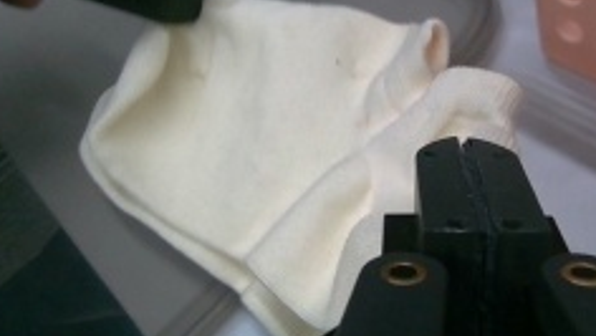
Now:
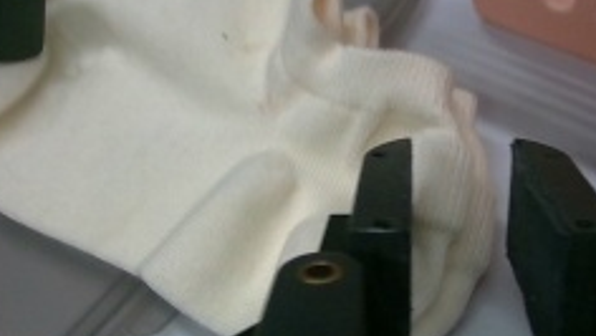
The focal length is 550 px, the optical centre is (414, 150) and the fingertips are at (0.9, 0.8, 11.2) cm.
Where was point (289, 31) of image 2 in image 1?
[396, 65]
